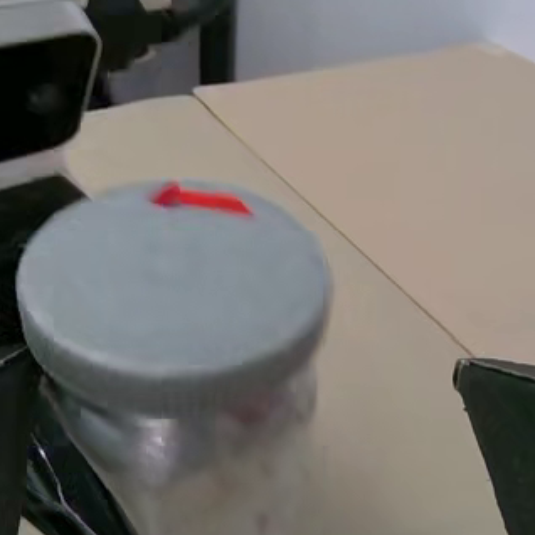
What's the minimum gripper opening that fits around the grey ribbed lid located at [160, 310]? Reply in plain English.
In reality, the grey ribbed lid located at [160, 310] is 4.5 cm wide.
